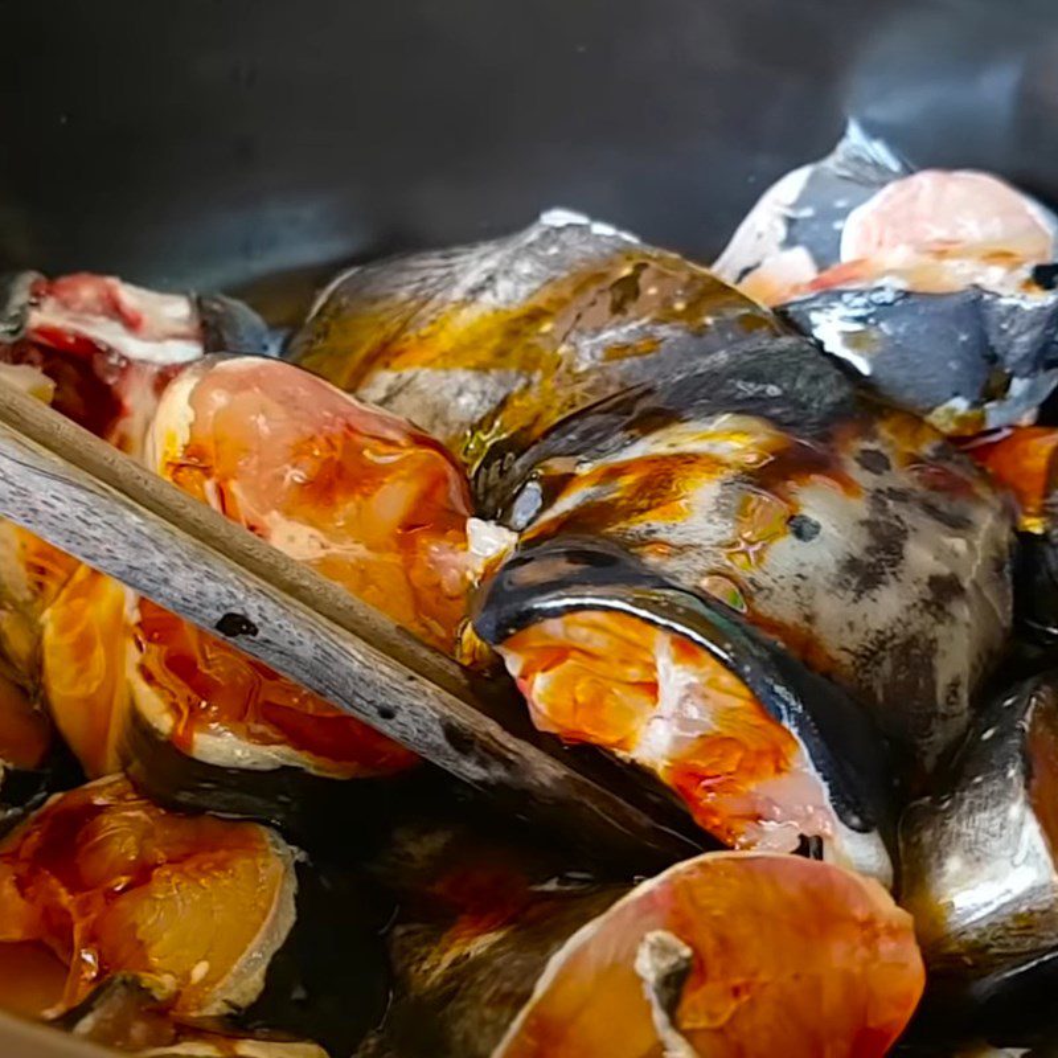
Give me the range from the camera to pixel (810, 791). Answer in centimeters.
Pixel (810, 791) sits about 31.3 cm away.
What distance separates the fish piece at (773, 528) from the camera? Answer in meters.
Its depth is about 0.333 m.
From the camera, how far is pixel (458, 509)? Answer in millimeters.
About 356 mm from the camera.
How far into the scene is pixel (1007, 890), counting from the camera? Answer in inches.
12.5 in or so.
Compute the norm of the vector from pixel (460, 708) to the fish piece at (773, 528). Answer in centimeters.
It comes to 5.0 cm.
